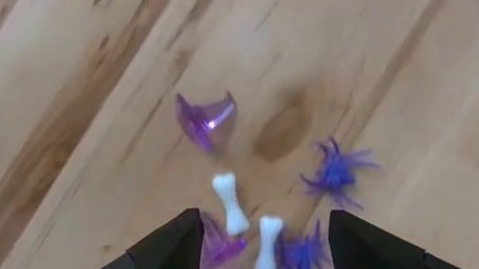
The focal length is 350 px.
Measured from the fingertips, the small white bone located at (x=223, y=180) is four centimetres away.
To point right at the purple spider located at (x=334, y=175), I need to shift three centimetres right and zero centimetres up.
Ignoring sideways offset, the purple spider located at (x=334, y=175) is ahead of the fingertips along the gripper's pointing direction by four centimetres.
